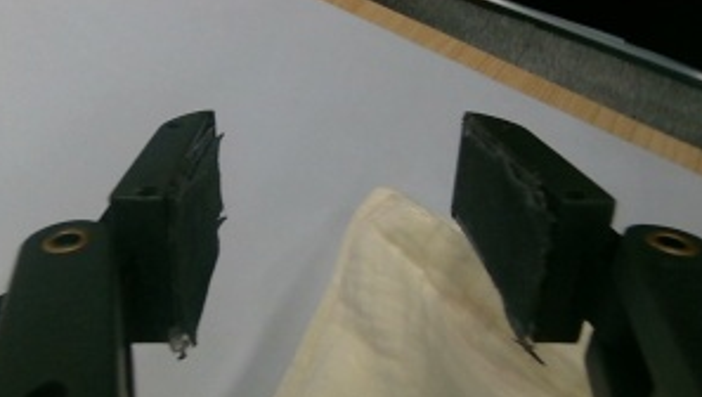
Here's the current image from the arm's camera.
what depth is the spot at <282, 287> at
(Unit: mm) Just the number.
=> 175
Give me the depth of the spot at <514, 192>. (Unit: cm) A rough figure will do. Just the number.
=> 8
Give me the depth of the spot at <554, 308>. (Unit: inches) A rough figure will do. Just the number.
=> 3
